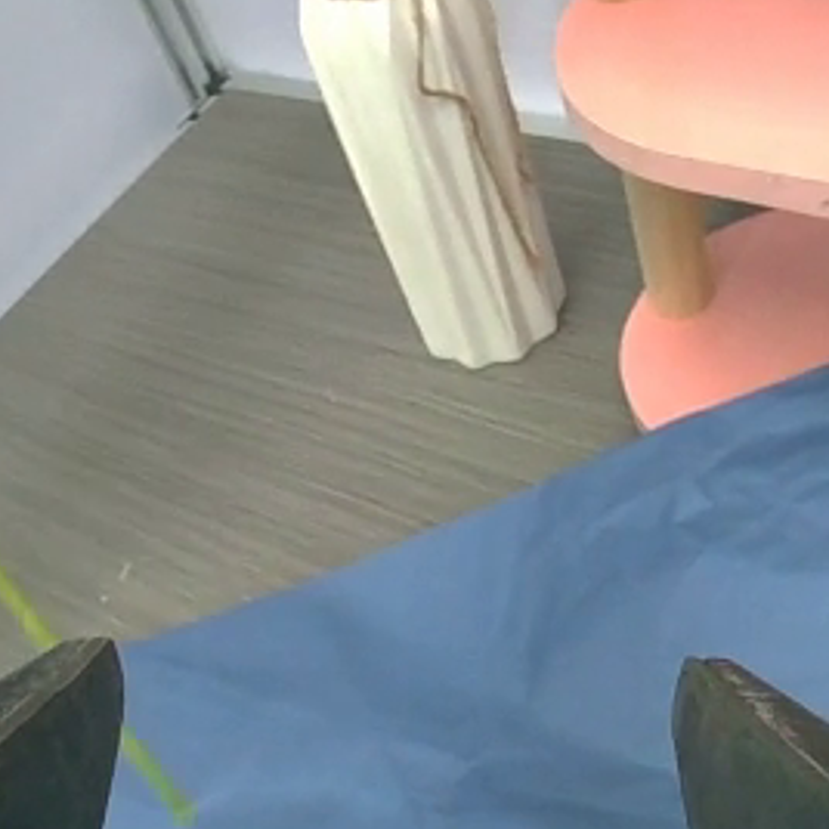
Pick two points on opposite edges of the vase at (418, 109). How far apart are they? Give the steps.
Actual size ~ 7.6 cm
Opposite edges: (341, 139), (504, 78)
Size in the image = sqrt((504 - 341)**2 + (139 - 78)**2) = 174 px
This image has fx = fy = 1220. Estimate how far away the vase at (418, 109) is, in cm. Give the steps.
Distance from the camera = focal length * actual size / size in the image = 1220 * 7.6 / 174 = 53.3 cm
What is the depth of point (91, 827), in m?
0.141
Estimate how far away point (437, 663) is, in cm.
52.5
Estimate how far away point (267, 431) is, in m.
0.660
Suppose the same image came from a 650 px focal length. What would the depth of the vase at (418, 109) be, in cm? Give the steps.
Distance from the camera = focal length * actual size / size in the image = 650 * 7.6 / 174 = 28.4 cm
